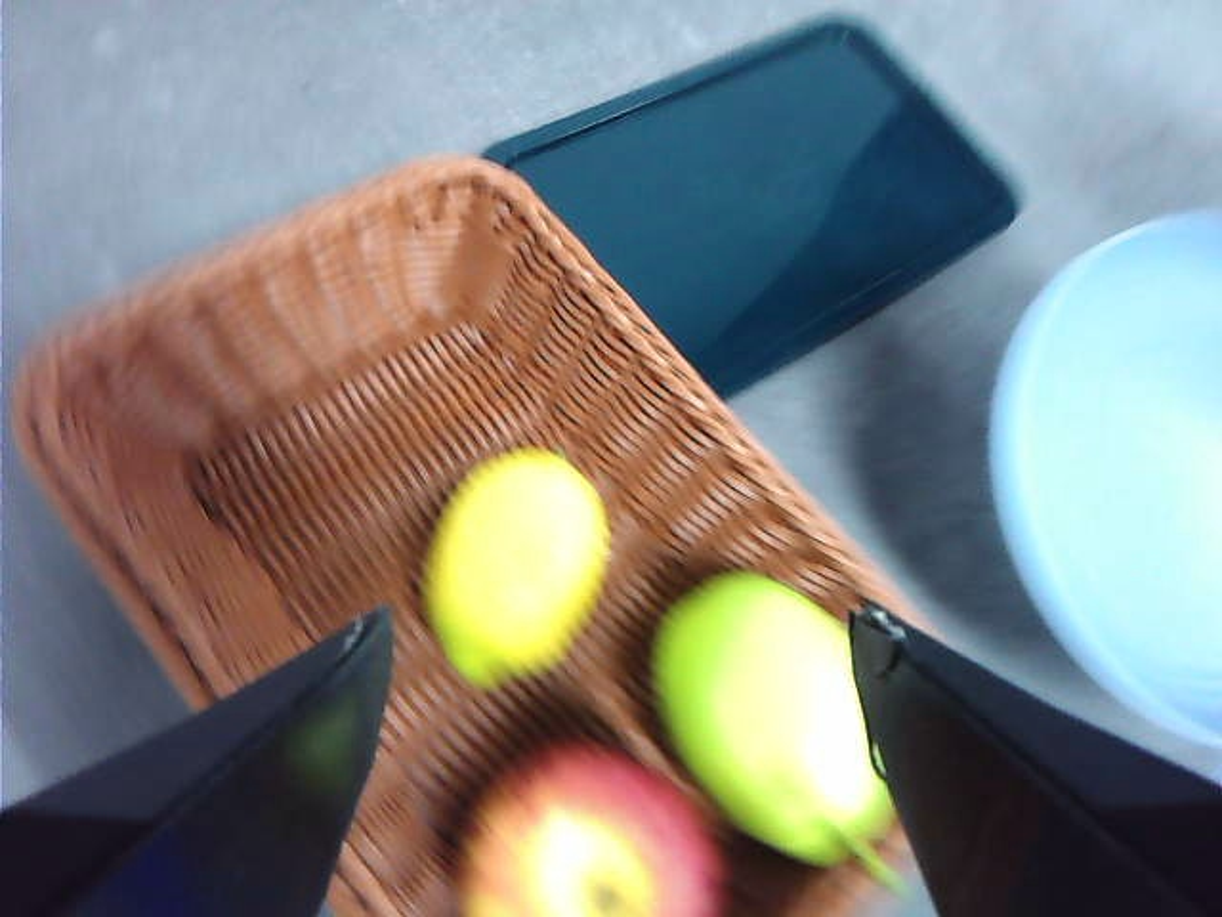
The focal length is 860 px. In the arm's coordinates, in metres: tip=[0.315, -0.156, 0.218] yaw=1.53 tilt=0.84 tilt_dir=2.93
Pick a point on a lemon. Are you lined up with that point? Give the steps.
Lemon: pixel (518, 562)
Where the gripper would land if lowered straight down: (537, 760)
Error right in the image ≈ -0.009 m
Error up in the image ≈ 0.063 m
Image right, in the arm's axes = (cos(yaw), sin(yaw)) = (cos(1.53), sin(1.53)) = (0.041, 0.999)
Image up, in the arm's axes = (-sin(yaw), cos(yaw)) = (-0.999, 0.041)
Move = error right × image right + error up × image up = -0.009 × (0.041, 0.999) + 0.063 × (-0.999, 0.041) = (-0.063, -0.006) m
Target = tip + move = (0.315, -0.156) + (-0.063, -0.006) = (0.252, -0.162) m
Distance to move = √((-0.063)² + (-0.006)²) = 0.063 m
Lined up (within 0.02 m)? 0.063 ≥ 0.02, so no
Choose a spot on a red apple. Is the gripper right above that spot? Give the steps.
Red apple: pixel (583, 849)
Where the gripper would land if lowered straight down: (537, 760)
Error right in the image ≈ 0.013 m
Error up in the image ≈ -0.023 m
Image right, in the arm's axes = (cos(yaw), sin(yaw)) = (cos(1.53), sin(1.53)) = (0.041, 0.999)
Image up, in the arm's axes = (-sin(yaw), cos(yaw)) = (-0.999, 0.041)
Move = error right × image right + error up × image up = 0.013 × (0.041, 0.999) + (-0.023) × (-0.999, 0.041) = (0.024, 0.012) m
Target = tip + move = (0.315, -0.156) + (0.024, 0.012) = (0.339, -0.144) m
Distance to move = √(0.024² + 0.012²) = 0.027 m
Lined up (within 0.02 m)? 0.027 ≥ 0.02, so no
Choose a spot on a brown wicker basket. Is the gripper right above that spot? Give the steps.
Brown wicker basket: pixel (289, 344)
Where the gripper would land if lowered straight down: (537, 760)
Error right in the image ≈ -0.100 m
Error up in the image ≈ 0.158 m
Image right, in the arm's axes = (cos(yaw), sin(yaw)) = (cos(1.53), sin(1.53)) = (0.041, 0.999)
Image up, in the arm's axes = (-sin(yaw), cos(yaw)) = (-0.999, 0.041)
Move = error right × image right + error up × image up = -0.100 × (0.041, 0.999) + 0.158 × (-0.999, 0.041) = (-0.162, -0.093) m
Target = tip + move = (0.315, -0.156) + (-0.162, -0.093) = (0.153, -0.249) m
Distance to move = √((-0.162)² + (-0.093)²) = 0.187 m
Lined up (within 0.02 m)? 0.187 ≥ 0.02, so no
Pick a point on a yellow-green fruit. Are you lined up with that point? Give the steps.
Yellow-green fruit: pixel (774, 717)
Where the gripper would land if lowered straight down: (537, 760)
Error right in the image ≈ 0.070 m
Error up in the image ≈ 0.013 m
Image right, in the arm's axes = (cos(yaw), sin(yaw)) = (cos(1.53), sin(1.53)) = (0.041, 0.999)
Image up, in the arm's axes = (-sin(yaw), cos(yaw)) = (-0.999, 0.041)
Move = error right × image right + error up × image up = 0.070 × (0.041, 0.999) + 0.013 × (-0.999, 0.041) = (-0.010, 0.070) m
Target = tip + move = (0.315, -0.156) + (-0.010, 0.070) = (0.305, -0.086) m
Distance to move = √((-0.010)² + 0.070²) = 0.071 m
Lined up (within 0.02 m)? 0.071 ≥ 0.02, so no
